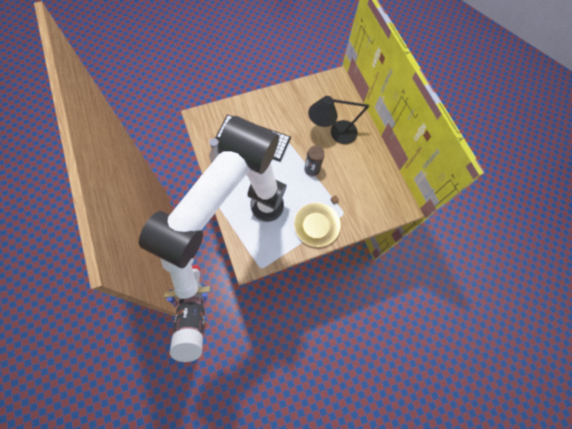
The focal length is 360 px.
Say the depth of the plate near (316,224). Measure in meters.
about 1.43 m
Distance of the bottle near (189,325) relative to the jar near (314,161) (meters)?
about 0.77 m
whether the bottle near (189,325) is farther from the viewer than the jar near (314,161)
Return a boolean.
false
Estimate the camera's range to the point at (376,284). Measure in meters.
about 2.12 m
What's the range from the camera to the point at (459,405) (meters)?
about 1.92 m
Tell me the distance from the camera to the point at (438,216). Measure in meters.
about 2.29 m
